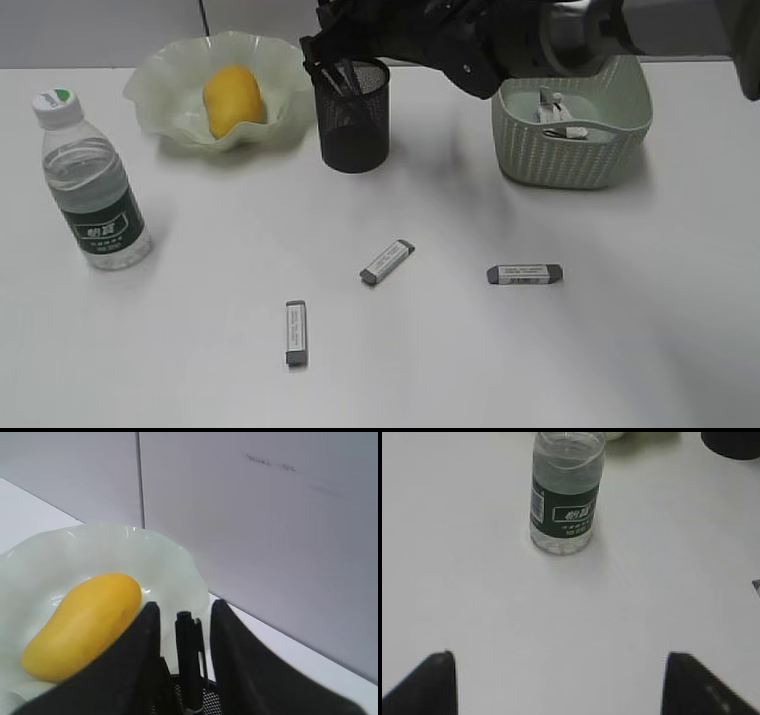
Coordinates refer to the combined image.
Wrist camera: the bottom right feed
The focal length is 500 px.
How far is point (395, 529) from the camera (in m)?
0.47
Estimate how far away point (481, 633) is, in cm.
40.1
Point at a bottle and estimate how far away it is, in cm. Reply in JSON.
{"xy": [569, 480], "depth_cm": 39.4}
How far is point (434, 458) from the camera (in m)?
0.54
